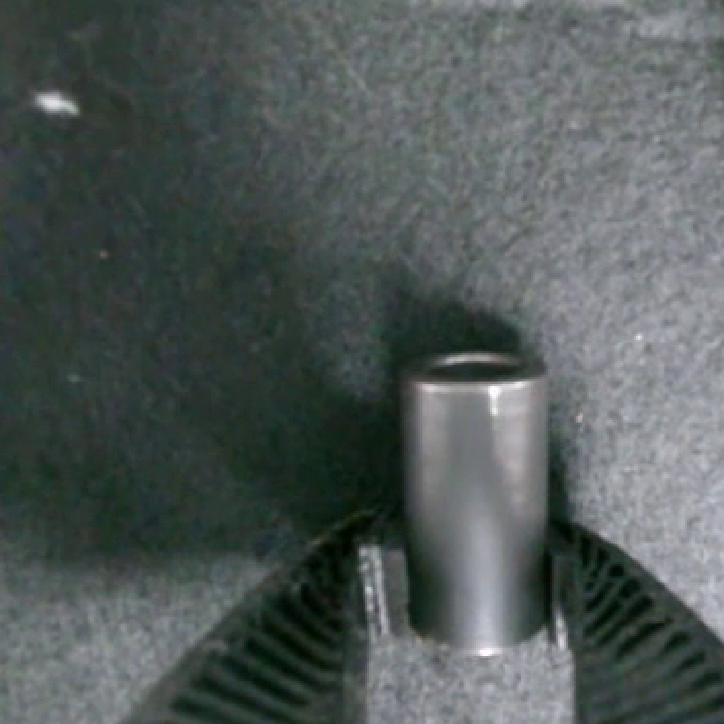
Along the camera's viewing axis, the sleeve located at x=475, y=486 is 10.7 centimeters out.
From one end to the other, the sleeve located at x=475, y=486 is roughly 3.8 centimeters.
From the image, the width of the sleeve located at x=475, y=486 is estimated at 1.8 centimeters.
